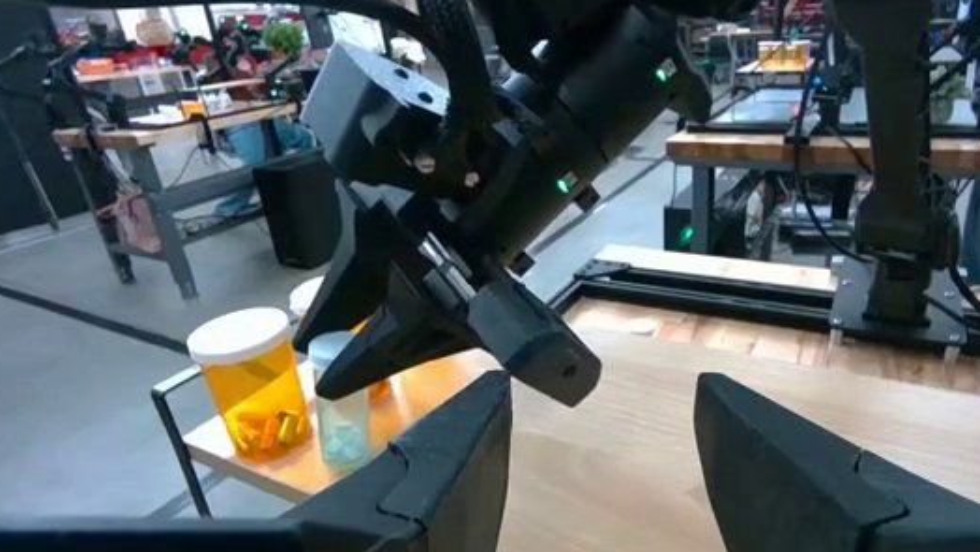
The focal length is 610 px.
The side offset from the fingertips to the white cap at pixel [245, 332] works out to 15.8 centimeters to the left.
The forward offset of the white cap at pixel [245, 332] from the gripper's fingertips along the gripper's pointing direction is 16.4 centimeters.
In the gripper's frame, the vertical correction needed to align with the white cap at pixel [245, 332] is 5.7 centimeters down.
